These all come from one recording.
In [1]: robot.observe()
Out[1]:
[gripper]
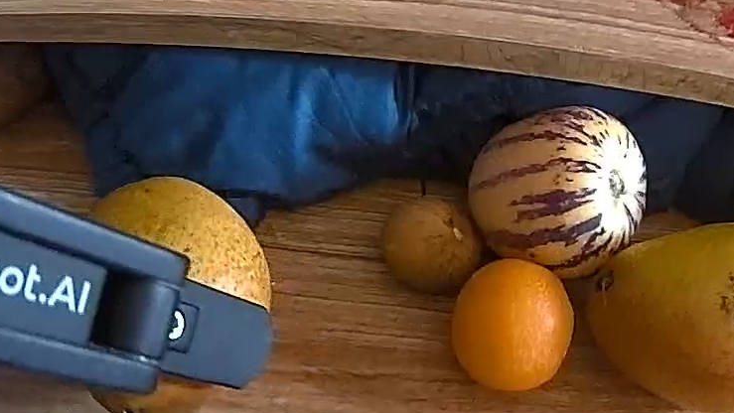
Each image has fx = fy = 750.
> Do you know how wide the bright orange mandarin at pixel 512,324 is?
~3.2 centimeters
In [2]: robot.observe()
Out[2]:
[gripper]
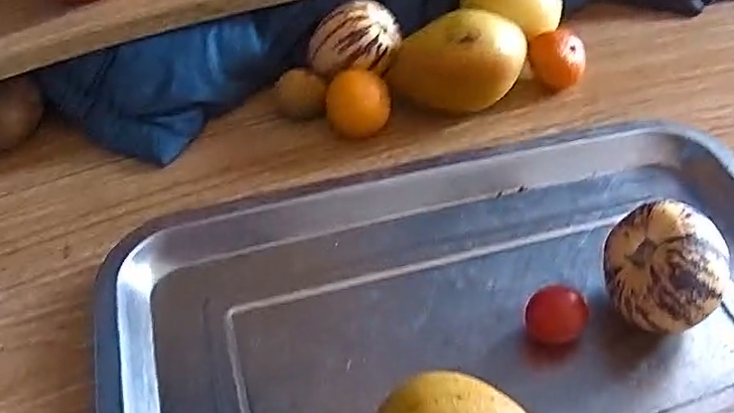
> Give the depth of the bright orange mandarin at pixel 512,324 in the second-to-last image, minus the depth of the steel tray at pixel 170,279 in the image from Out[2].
-12.1 centimeters
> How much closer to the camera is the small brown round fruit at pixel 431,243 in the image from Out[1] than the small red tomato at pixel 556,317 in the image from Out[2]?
6.6 centimeters
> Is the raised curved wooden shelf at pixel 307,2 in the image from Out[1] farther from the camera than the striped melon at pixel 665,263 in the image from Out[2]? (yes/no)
no
